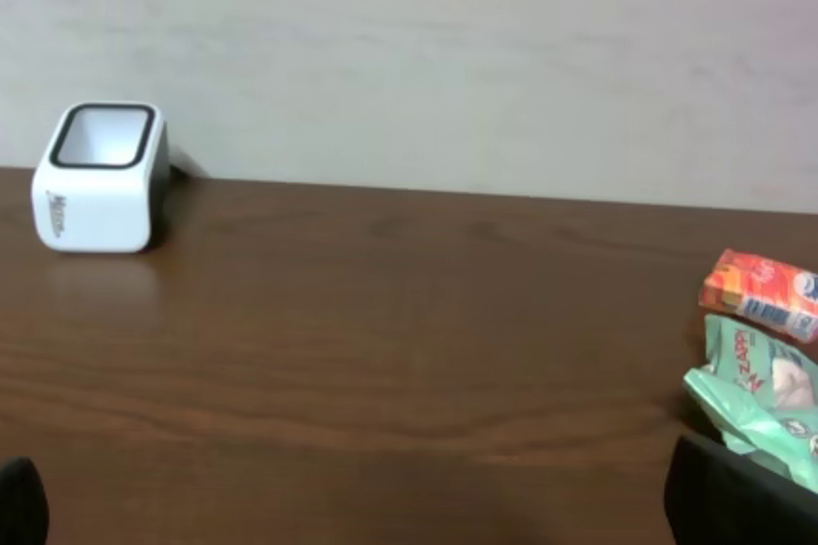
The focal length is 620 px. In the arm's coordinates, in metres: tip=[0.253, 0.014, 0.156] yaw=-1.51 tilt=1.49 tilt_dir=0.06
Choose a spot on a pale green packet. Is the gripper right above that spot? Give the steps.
Pale green packet: at (762, 392)
Spot straight below the gripper: below the image
Gap right in the image ~ 0.232 m
Gap up in the image ~ 0.197 m
Image right, in the arm's axes = (cos(yaw), sin(yaw)) = (cos(-1.51), sin(-1.51)) = (0.061, -0.998)
Image up, in the arm's axes = (-sin(yaw), cos(yaw)) = (0.998, 0.061)
Move = gap right * image right + gap up * image up = 0.232 * (0.061, -0.998) + 0.197 * (0.998, 0.061) = (0.211, -0.220) m
New position = tip + move = (0.253, 0.014) + (0.211, -0.220) = (0.464, -0.206) m
Length of the move = sqrt(0.211**2 + (-0.220)**2) = 0.305 m
Lined up (within 0.02 m)? 0.305 >= 0.02, so no
